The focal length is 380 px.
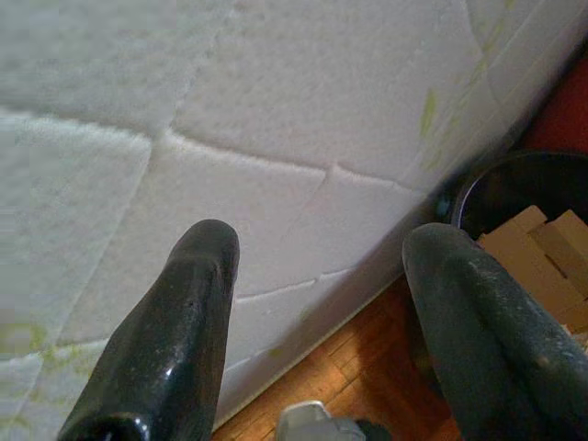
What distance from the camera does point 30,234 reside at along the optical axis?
11.3 cm

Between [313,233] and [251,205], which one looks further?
[313,233]

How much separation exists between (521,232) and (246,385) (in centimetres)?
41.7

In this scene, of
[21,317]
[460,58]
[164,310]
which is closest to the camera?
[164,310]

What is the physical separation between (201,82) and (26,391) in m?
0.16

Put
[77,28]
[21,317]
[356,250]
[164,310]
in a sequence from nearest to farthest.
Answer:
1. [164,310]
2. [77,28]
3. [21,317]
4. [356,250]

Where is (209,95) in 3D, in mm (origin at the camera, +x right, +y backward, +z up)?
(-28, -121, 40)

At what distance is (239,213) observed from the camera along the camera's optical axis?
18.1 centimetres

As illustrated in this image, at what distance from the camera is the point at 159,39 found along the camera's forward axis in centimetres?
9.7

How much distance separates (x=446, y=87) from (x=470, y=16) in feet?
0.16

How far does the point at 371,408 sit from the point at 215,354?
0.61m

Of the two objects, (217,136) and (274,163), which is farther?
(274,163)

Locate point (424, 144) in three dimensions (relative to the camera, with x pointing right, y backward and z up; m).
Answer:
(0.098, -0.286, 0.057)

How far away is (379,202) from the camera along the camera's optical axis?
1.031 feet

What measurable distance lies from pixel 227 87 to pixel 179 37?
0.03 metres

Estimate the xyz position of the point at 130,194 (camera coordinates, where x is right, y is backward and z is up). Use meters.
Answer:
(-0.057, -0.127, 0.008)

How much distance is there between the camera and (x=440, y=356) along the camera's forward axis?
0.08 metres

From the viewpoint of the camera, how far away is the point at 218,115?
0.13 meters

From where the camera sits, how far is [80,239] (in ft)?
0.42

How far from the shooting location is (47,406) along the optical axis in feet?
0.63

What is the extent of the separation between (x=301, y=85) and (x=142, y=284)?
0.11 m

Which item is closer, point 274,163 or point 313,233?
point 274,163

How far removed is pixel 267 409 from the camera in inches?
23.05
